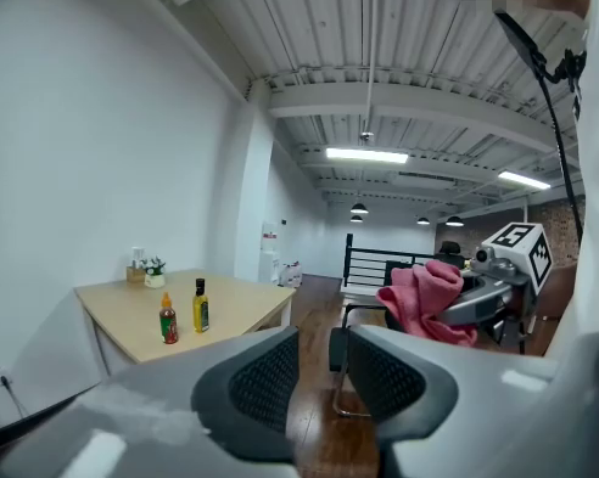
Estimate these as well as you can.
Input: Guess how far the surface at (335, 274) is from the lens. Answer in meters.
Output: The surface at (335, 274) sits about 4.999 meters away.
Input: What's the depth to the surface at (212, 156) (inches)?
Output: Around 63.6 inches.
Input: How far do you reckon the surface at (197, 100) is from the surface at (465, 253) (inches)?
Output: approx 249.9 inches
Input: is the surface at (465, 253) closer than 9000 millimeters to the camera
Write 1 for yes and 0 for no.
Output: 1
